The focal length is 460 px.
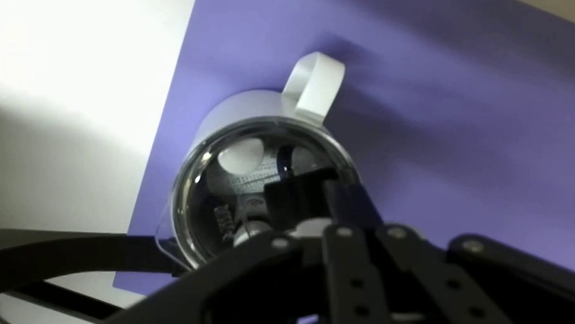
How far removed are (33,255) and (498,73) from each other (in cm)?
31.3

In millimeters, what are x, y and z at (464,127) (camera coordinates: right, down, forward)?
(113, -22, 304)

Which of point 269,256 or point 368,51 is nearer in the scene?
point 269,256

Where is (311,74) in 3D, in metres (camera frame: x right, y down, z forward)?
(0.010, -0.039, 0.207)

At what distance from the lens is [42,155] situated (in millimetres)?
287

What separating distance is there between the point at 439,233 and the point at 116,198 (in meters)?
0.219

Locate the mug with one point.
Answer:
[240, 110]

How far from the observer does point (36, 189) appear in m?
0.293

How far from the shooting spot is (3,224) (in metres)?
0.298

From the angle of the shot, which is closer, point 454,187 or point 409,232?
point 409,232

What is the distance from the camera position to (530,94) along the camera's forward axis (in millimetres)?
301

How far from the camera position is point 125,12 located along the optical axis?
0.268 m

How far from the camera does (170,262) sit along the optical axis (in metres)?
0.310

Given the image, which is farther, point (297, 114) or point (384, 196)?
point (384, 196)

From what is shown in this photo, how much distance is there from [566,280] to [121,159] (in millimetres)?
251

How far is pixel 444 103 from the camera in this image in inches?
11.75

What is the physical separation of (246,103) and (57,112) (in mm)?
130

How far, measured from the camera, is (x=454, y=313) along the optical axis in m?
0.091
